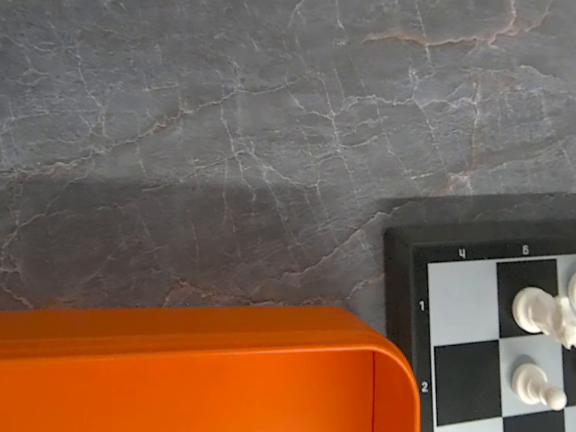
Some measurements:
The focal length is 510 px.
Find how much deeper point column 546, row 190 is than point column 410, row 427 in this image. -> 6.4 centimeters
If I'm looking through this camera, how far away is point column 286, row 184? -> 22.3 centimeters
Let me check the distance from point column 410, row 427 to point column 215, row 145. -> 12.7 centimeters
